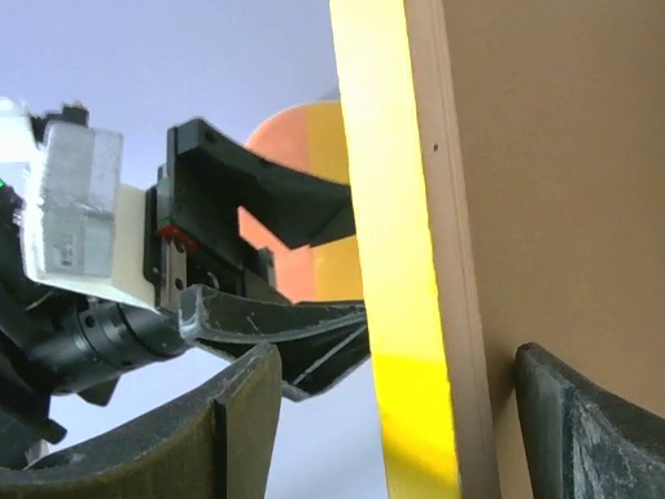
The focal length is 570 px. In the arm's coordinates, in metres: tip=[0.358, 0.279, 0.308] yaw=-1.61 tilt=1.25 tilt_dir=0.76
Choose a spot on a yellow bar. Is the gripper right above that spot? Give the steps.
Yellow bar: at (380, 82)
Where the gripper would land: (574, 330)
Error right in the picture ≈ 0.009 m, ignoring height (the point only appears left of the landing spot because of the viewpoint)
Error up in the picture ≈ 0.066 m
Picture right, in the arm's axes = (cos(yaw), sin(yaw)) = (cos(-1.61), sin(-1.61)) = (-0.039, -0.999)
Picture up, in the arm's axes = (-sin(yaw), cos(yaw)) = (0.999, -0.039)
Move = error right × picture right + error up × picture up = 0.009 × (-0.039, -0.999) + 0.066 × (0.999, -0.039) = (0.066, -0.012) m
New position = tip + move = (0.358, 0.279) + (0.066, -0.012) = (0.424, 0.267) m
Length of the move = √(0.066² + (-0.012)²) = 0.067 m
Lined up (within 0.02 m)? 0.067 ≥ 0.02, so no
